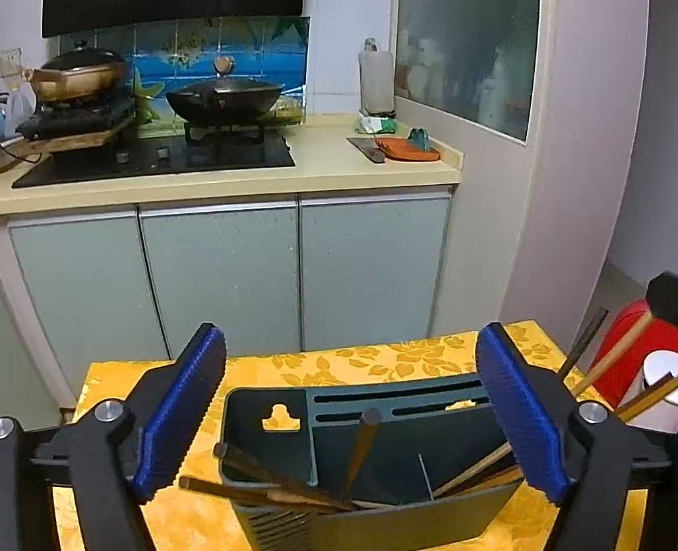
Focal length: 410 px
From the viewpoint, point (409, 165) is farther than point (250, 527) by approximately 70.7cm.
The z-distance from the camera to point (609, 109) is 64.6cm.
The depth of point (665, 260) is 155.6cm.
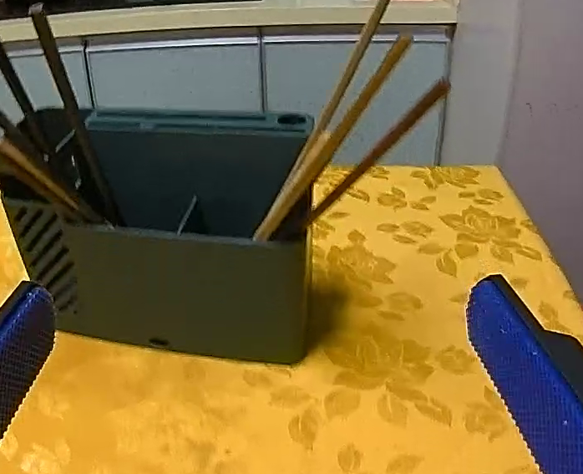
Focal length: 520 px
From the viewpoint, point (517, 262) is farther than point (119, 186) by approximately 11.0cm.
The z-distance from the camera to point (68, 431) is 31.0cm.
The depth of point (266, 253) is 30.3cm.
